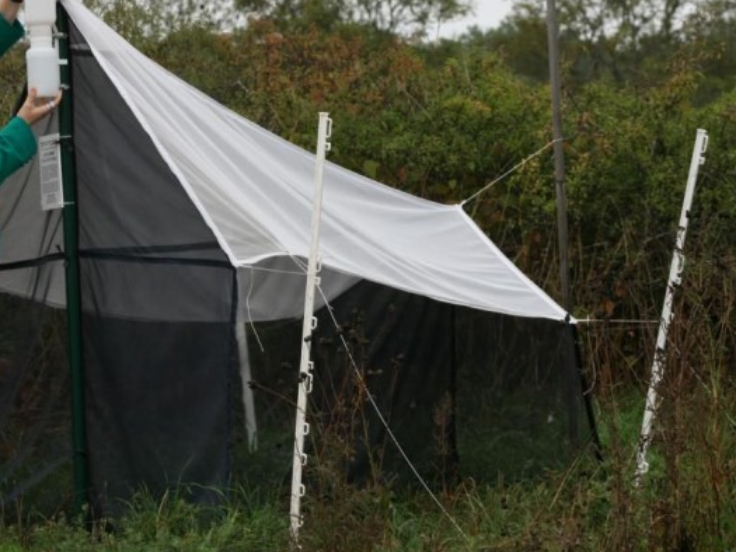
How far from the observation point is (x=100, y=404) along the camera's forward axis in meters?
5.62

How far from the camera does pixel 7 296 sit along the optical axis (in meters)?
5.98

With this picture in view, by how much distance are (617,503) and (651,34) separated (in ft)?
137

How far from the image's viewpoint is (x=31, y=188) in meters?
5.99

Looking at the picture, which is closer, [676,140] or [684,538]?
[684,538]

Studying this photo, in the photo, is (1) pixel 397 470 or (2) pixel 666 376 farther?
(1) pixel 397 470

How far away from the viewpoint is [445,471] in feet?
20.0

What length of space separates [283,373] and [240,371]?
18 cm

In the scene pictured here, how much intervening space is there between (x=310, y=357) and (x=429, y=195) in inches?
173

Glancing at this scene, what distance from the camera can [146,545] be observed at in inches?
201

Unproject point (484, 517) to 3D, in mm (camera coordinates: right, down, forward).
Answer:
(431, 896, 5760)

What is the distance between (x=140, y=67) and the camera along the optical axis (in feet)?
19.2

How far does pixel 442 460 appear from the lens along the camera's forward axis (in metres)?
6.21

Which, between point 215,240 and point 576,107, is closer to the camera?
point 215,240

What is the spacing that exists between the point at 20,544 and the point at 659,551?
218cm

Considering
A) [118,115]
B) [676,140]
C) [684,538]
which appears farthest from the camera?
[676,140]

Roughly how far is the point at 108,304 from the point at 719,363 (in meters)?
2.45

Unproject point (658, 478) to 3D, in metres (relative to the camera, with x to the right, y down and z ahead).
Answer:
(0.94, 0.66, 5.05)

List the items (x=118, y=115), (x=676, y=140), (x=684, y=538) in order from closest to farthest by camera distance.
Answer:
(x=684, y=538), (x=118, y=115), (x=676, y=140)

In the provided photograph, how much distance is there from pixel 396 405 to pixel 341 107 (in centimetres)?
433

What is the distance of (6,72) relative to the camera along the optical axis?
38.9 feet

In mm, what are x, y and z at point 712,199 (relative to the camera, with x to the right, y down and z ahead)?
(2073, -460, 9351)

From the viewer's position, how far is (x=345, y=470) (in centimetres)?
477
